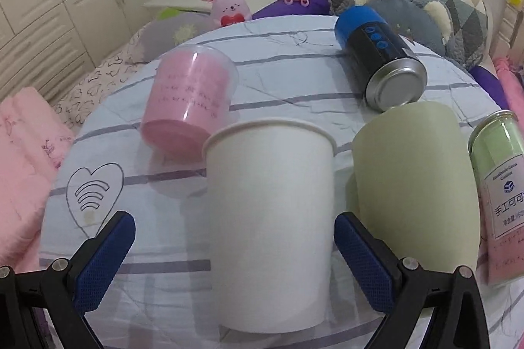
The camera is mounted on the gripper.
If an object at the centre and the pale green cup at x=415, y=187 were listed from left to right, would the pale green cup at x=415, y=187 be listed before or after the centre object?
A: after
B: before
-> A
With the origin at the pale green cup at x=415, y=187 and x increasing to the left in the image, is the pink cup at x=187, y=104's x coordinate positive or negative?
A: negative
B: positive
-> B
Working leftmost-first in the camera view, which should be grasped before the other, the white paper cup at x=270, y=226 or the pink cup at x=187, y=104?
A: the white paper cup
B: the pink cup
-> B
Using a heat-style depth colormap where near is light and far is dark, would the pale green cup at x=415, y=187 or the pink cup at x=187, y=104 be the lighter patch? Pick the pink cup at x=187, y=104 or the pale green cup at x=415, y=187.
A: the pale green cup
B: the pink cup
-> A
